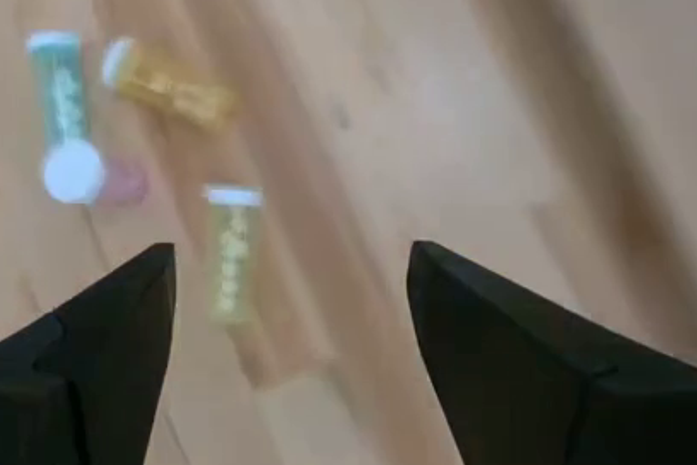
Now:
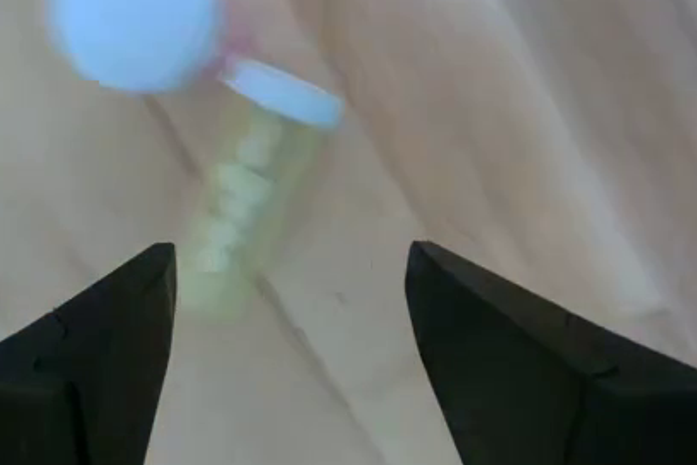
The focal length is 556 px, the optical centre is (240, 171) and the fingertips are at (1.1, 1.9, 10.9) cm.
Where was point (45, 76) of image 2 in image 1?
[37, 193]
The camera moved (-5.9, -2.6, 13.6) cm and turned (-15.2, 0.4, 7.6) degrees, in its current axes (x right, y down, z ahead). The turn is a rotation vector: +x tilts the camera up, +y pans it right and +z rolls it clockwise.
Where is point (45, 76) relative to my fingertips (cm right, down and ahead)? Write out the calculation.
Same point in image 1: (37, 193)
Lens distortion: small, but the shift is too small to rely on once the turn is undone
Estimated depth: about 15.3 cm
Right of the camera = (x - centre x) * depth / focal length = (45 - 240) * 15.3 / 556 = -5.4 cm
Down from the camera = (y - centre y) * depth / focal length = (76 - 171) * 15.3 / 556 = -2.6 cm
Offset = (right, down, depth) - fingertips = (-5.4, -2.6, 15.3) - (1.1, 1.9, 10.9) = (-6.5, -4.5, 4.4) cm
Between the fingers? no
